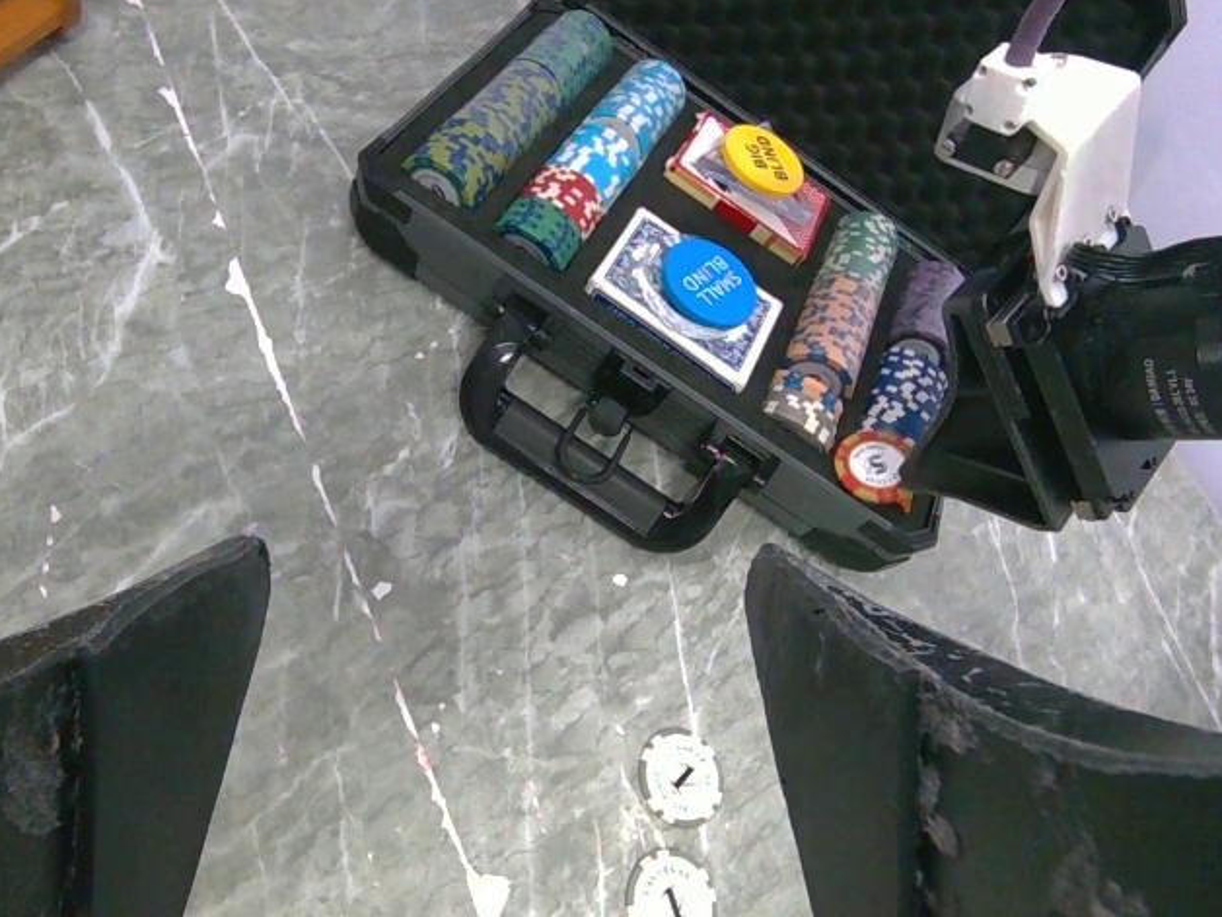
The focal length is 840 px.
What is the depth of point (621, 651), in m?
0.380
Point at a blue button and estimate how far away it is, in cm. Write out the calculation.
Location: (707, 283)
Edges: (671, 248), (746, 323)
Apparent size = sqrt((746 - 671)^2 + (323 - 248)^2) = 106 px
True size: about 5.0 cm
Depth = focal length * true size / apparent size = 840 * 5.0 / 106 = 39.6 cm
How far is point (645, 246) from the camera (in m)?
0.419
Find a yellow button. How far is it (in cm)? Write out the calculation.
Location: (759, 156)
Edges: (726, 137), (799, 186)
Apparent size = sqrt((799 - 726)^2 + (186 - 137)^2) = 88 px
True size: about 4.8 cm
Depth = focal length * true size / apparent size = 840 * 4.8 / 88 = 45.8 cm
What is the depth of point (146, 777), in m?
0.103
